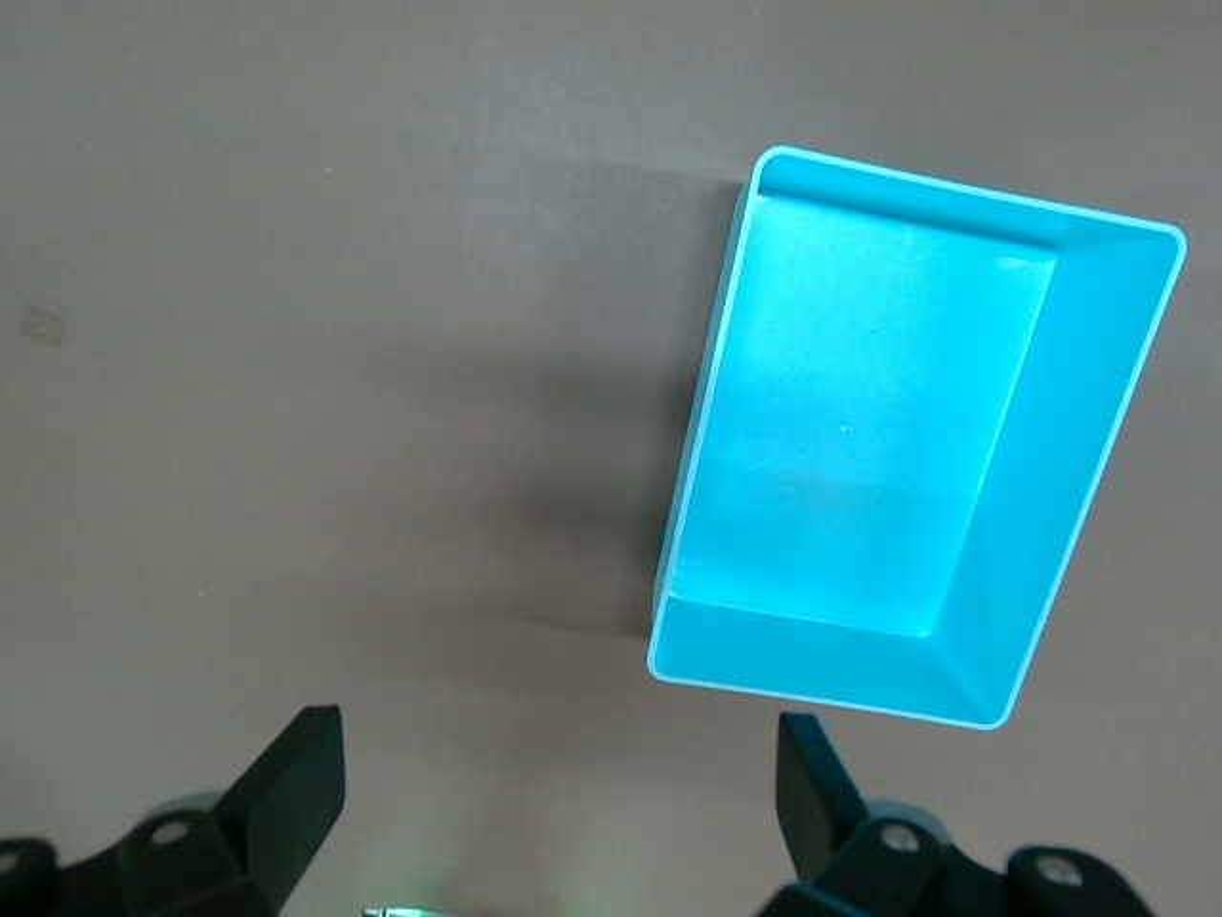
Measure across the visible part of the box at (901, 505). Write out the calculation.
True size ≈ 31.6 cm
Opposite edges: (859, 708), (968, 188)
Size in pixels = √((968 - 859)² + (708 - 188)²) = 531 px
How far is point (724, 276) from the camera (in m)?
0.442
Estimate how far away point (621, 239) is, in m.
0.484
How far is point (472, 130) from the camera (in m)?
0.466
